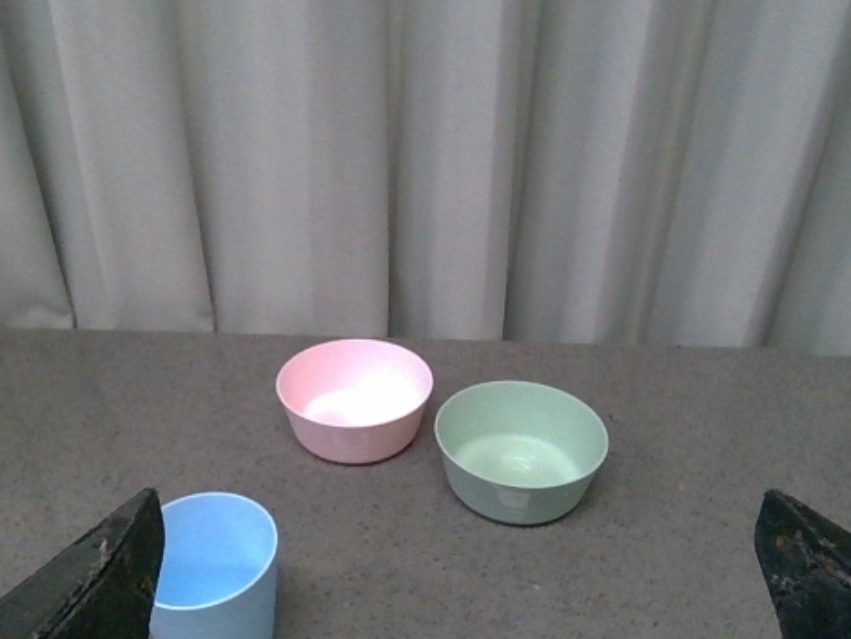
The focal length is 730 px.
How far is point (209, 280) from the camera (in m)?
0.705
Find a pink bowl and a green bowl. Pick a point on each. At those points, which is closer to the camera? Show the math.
Pink bowl: pixel (354, 396), depth ≈ 61.0 cm
Green bowl: pixel (523, 445), depth ≈ 54.9 cm
Compare the depths: 54.9 < 61.0
Closer: green bowl
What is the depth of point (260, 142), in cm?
61.7
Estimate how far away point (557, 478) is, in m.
0.520
